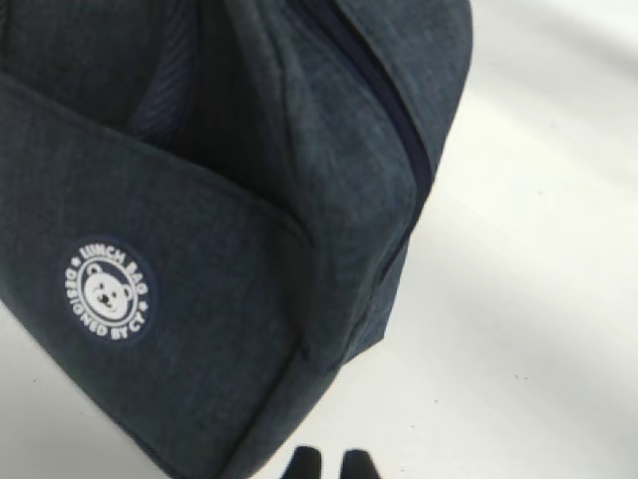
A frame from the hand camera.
**Question:** Farther one, pixel (429, 338) or pixel (564, 187)?
**Answer:** pixel (564, 187)

**Question:** Need depth of pixel (459, 319) from the camera. I need it in inches.
**Answer:** 10.6

**Question:** Which is further into the scene, pixel (63, 454) or pixel (577, 275)?
**Answer:** pixel (577, 275)

